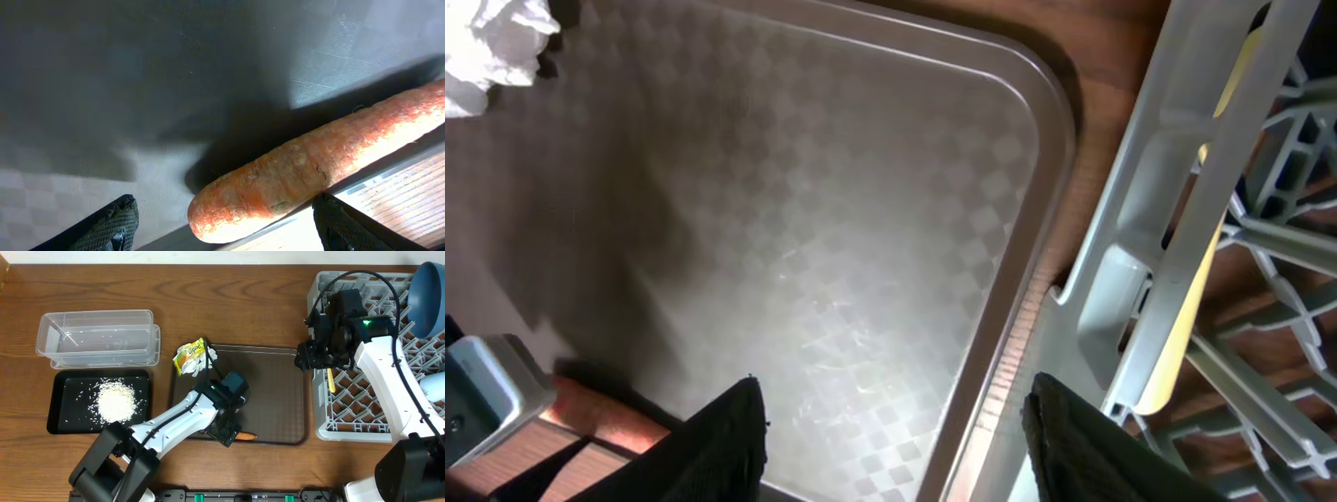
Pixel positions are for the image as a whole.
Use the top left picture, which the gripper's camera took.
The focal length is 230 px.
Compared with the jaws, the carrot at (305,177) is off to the right.
